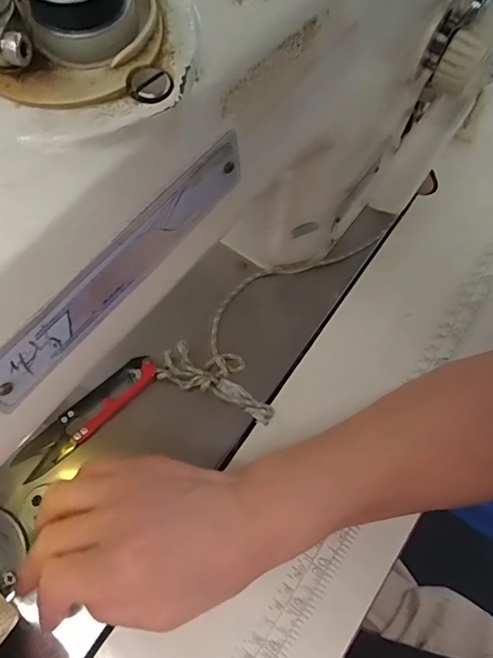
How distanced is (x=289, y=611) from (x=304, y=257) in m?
0.232

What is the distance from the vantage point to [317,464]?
10.66 inches

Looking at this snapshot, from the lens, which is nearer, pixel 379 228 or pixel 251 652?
pixel 251 652

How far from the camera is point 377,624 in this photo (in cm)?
41.5

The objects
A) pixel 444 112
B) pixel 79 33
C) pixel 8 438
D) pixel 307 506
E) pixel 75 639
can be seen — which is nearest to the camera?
pixel 79 33

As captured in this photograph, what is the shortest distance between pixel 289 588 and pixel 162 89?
0.888 feet

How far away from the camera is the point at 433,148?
1.016 feet

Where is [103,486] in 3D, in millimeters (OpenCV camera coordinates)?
(-77, 85, 259)

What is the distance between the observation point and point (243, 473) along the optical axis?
0.268 meters

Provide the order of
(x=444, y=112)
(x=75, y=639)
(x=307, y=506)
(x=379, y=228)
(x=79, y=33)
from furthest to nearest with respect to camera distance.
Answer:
(x=379, y=228) > (x=444, y=112) > (x=75, y=639) > (x=307, y=506) > (x=79, y=33)

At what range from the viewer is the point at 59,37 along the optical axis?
0.395 feet

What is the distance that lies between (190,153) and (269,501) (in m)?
0.183

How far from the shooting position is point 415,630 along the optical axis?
41.6 centimetres

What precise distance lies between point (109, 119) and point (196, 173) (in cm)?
3.3

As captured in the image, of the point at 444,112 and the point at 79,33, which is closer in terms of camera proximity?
the point at 79,33

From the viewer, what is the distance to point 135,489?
9.96 inches

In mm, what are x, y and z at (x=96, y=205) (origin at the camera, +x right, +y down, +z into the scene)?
(-39, -32, 125)

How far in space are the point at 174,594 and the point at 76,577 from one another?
4.8cm

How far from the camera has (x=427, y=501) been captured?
10.47 inches

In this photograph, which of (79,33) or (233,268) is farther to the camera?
(233,268)

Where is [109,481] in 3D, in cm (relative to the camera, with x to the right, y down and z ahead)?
(-7.4, 8.2, 26.1)

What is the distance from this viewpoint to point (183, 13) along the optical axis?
5.29 inches

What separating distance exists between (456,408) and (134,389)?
0.656 feet
